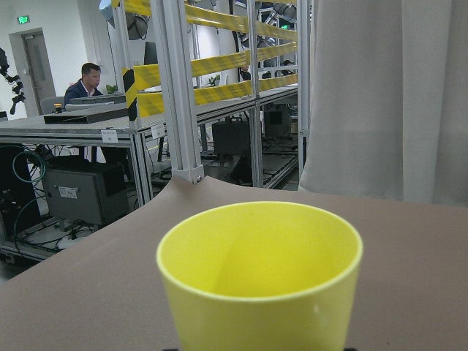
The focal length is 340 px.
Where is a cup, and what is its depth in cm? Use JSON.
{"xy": [260, 274], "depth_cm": 16.5}
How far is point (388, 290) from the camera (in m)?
0.237
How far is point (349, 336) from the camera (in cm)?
20.0
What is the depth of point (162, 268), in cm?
12.1
